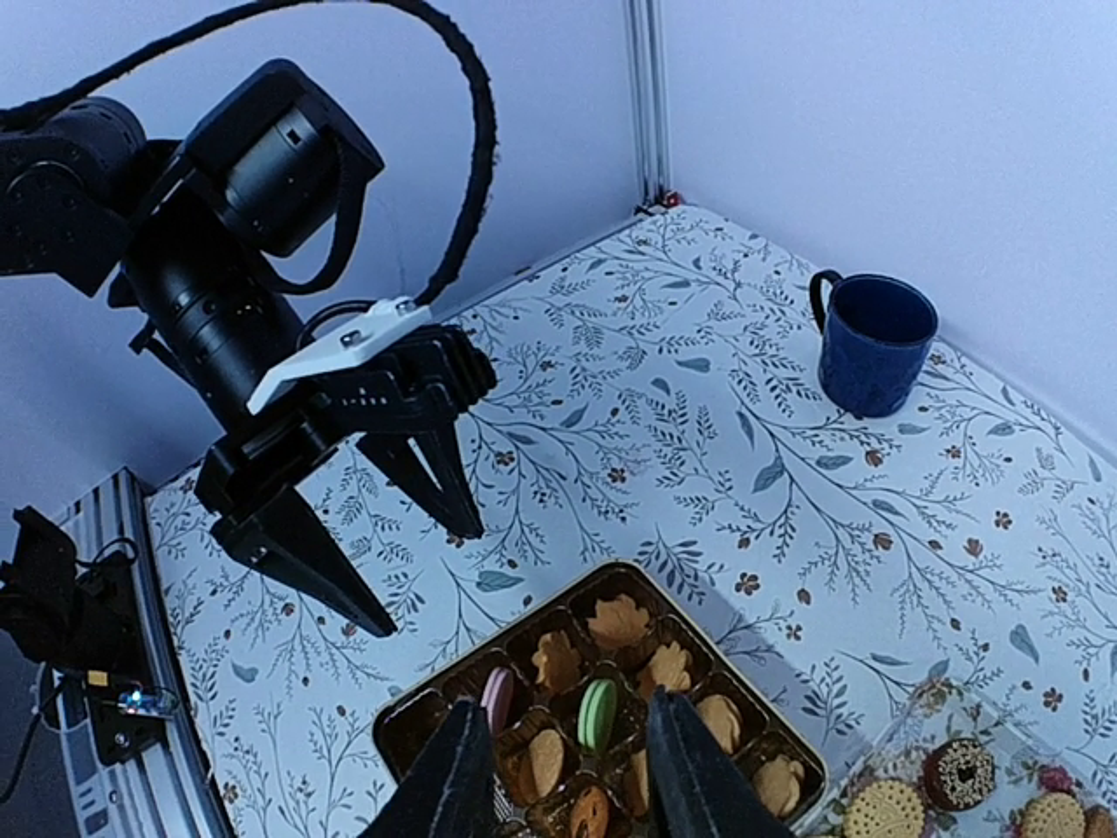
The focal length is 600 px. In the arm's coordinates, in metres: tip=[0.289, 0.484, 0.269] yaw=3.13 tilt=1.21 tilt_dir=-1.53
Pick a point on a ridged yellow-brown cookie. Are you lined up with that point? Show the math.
Ridged yellow-brown cookie: pixel (885, 810)
Going straight down, the gripper lands at: (624, 818)
Error right in the picture ≈ 0.144 m
Error up in the picture ≈ -0.017 m
Picture right, in the arm's axes = (cos(yaw), sin(yaw)) = (cos(3.13), sin(3.13)) = (-1.000, 0.012)
Picture up, in the arm's axes = (-sin(yaw), cos(yaw)) = (-0.012, -1.000)
Move = error right * picture right + error up * picture up = 0.144 * (-1.000, 0.012) + (-0.017) * (-0.012, -1.000) = (-0.144, 0.019) m
Target = tip + move = (0.289, 0.484) + (-0.144, 0.019) = (0.145, 0.503) m
Distance to move = sqrt((-0.144)^2 + 0.019^2) = 0.145 m
Lined up (within 0.02 m)? 0.145 >= 0.02, so no
